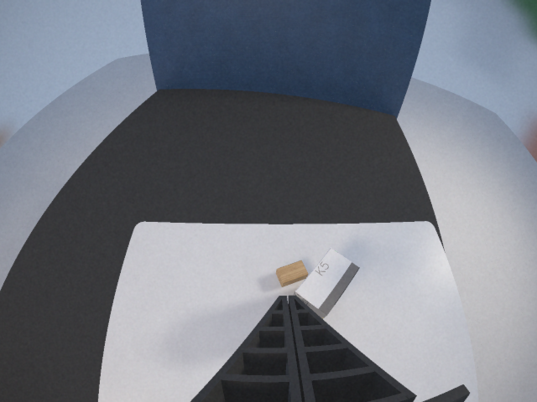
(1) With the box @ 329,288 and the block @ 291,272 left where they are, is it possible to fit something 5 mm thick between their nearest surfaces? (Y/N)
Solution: Y
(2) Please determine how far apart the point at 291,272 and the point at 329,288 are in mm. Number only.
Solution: 112
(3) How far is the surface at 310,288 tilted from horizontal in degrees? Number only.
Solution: 0
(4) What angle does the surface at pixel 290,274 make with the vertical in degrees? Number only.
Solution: 89
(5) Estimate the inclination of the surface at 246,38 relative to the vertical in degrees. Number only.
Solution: 0
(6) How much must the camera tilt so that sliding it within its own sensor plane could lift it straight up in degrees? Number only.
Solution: 50
